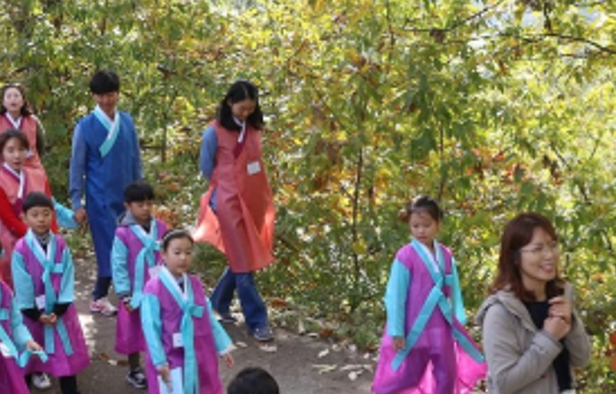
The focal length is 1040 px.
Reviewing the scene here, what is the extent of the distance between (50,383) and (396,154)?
12.5 feet

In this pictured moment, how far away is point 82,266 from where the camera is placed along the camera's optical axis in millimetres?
11243

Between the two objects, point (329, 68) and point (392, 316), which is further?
point (329, 68)

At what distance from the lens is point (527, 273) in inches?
189

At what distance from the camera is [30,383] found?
7764 mm

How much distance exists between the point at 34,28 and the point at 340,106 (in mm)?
4165

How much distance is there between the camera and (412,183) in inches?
395

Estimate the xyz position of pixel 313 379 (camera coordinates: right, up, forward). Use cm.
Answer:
(4, -141, 802)

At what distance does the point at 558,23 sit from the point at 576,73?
0.49 metres

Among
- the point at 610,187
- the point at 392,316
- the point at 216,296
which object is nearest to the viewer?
the point at 392,316

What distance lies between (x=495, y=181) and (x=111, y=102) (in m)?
4.17

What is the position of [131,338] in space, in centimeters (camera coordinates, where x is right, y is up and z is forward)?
(-131, -105, 761)

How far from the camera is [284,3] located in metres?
11.5

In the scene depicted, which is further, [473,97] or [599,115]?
[599,115]

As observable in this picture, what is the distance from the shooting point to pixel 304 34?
10975 millimetres

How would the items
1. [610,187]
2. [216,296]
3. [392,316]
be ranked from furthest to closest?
[610,187]
[216,296]
[392,316]

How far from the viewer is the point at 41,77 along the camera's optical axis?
1200 centimetres

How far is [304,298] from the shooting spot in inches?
402

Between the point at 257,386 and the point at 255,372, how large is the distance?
0.10 metres

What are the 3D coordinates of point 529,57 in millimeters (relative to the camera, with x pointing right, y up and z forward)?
(1932, 1214, 9725)

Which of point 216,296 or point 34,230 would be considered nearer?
point 34,230

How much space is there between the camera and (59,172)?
12510 millimetres

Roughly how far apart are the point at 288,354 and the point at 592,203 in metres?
3.32
